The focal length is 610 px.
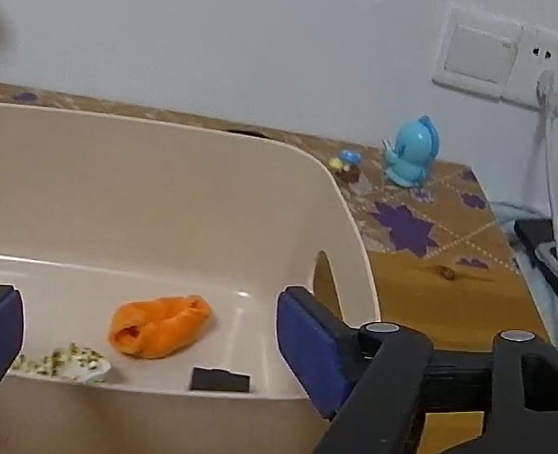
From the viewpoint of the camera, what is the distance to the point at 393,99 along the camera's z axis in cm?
66.4

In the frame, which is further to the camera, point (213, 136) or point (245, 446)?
point (213, 136)

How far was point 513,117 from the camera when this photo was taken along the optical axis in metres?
0.679

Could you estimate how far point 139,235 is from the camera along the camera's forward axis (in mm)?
406

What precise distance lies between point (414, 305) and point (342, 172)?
18.4 cm

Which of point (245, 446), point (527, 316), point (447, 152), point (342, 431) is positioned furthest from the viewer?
point (447, 152)

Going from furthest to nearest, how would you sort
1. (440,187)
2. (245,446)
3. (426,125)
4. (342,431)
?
(440,187) → (426,125) → (245,446) → (342,431)

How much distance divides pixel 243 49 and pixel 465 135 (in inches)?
10.83

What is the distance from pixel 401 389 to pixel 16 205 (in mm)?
358

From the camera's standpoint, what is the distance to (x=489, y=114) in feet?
2.219

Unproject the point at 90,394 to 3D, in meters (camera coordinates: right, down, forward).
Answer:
(-0.064, 0.060, 0.204)

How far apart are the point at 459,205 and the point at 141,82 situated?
14.30 inches

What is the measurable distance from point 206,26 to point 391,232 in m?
0.280

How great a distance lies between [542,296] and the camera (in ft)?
1.991

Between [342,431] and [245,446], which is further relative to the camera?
[245,446]

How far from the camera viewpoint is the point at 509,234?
2.270ft

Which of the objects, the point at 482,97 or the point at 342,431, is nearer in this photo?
the point at 342,431

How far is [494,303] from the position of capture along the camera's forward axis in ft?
1.635

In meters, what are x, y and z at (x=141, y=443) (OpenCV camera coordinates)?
(-0.051, 0.087, 0.229)

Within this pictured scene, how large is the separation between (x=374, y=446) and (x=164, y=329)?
304mm

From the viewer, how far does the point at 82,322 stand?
0.376 metres

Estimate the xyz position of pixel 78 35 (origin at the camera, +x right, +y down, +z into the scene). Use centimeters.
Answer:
(-21.1, -20.4, 60.8)

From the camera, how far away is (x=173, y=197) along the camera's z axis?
0.394 m
